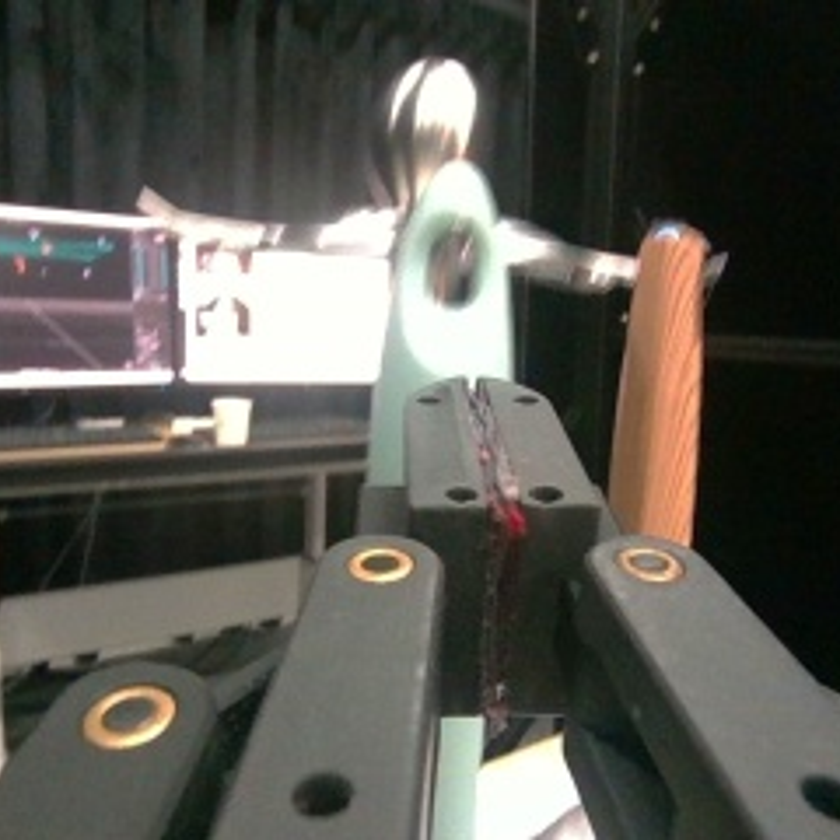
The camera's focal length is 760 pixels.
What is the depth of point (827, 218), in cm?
123.6
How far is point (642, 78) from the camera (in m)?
1.507
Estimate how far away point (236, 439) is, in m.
1.376
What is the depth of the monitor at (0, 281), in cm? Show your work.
Physical size ≈ 34.8 cm
Opposite edges: (0, 204), (0, 390)
Size in pixels = 390 - 204 = 186 px
Distance = focal length × physical size / size in pixels = 760 × 34.8 / 186 = 142.2 cm
